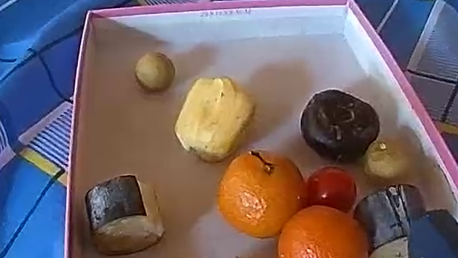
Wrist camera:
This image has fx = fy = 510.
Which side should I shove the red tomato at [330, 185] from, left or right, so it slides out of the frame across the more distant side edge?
right
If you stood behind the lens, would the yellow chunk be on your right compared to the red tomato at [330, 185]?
no
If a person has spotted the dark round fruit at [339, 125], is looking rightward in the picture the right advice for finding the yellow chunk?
no
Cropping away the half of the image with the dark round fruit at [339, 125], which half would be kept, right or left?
left
